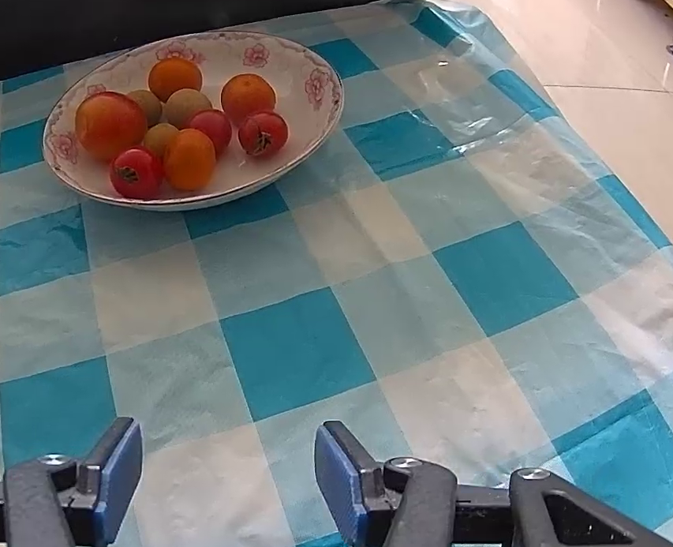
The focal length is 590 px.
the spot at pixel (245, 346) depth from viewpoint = 25.1 centimetres
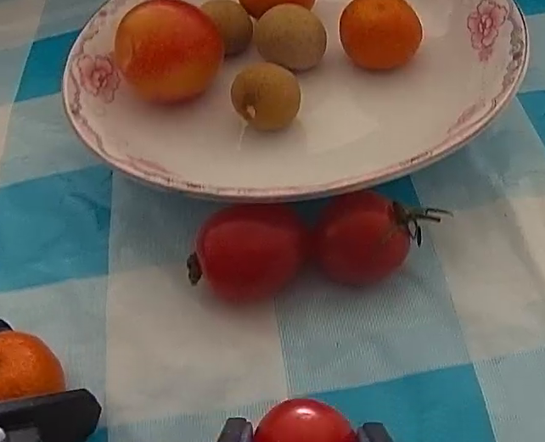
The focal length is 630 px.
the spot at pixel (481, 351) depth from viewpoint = 17.1 centimetres
